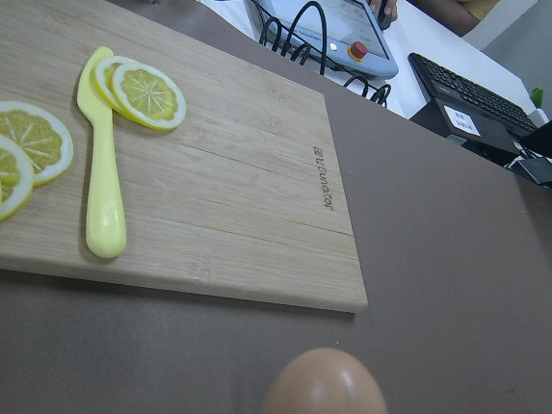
Of the two, the point at (147, 108) and the point at (17, 361), the farther is the point at (147, 108).
Of the two, the point at (281, 149) and the point at (53, 155), the farther is the point at (281, 149).
Of the two, the point at (154, 309) and the point at (261, 207), the farther is the point at (261, 207).
Looking through the camera, the point at (334, 197) is about 400 mm away.
Straight-line distance, the point at (261, 207) to the point at (147, 108): 110 mm.
The actual distance between the point at (334, 197) and the point at (281, 149) is close to 64 mm.
